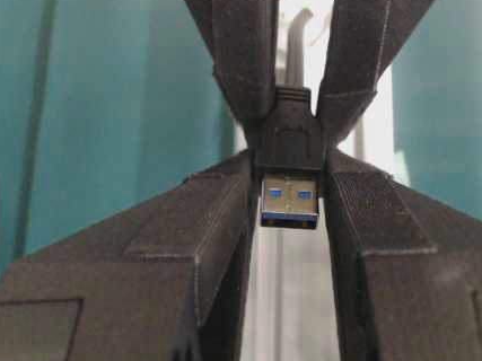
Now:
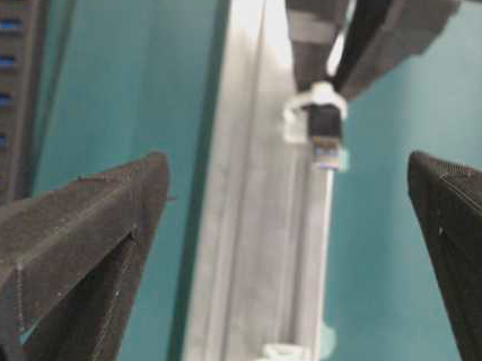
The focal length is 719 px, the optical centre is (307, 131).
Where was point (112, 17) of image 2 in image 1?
[76, 232]
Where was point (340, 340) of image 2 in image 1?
out of view
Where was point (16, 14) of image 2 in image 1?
out of view
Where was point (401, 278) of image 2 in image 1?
out of view
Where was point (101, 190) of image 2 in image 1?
on the gripper
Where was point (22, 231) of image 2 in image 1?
on the gripper
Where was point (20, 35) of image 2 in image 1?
out of view
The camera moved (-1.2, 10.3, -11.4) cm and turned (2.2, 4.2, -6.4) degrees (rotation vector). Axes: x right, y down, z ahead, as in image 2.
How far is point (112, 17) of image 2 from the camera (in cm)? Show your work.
Same point in image 1: (76, 232)
Lens distortion: small
Without the rotation = (76, 232) rotated by (-2.2, -4.2, 6.4) degrees = (3, 233)
Shift in y = 233 - 17 = 216 px
Pixels from centre = 233 - 131 = 102 px
Depth = (focal length * move down - pixels from centre * move ahead) / shift = (719 * 10.3 - 102 * (-11.4)) / 216 = (7405.7 - (-1162.8)) / 216 = 8568.5 / 216 = 39.7 cm
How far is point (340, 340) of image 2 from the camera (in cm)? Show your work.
Same point in image 1: out of view, so can't triangulate
Depth by eye: about 34.5 cm
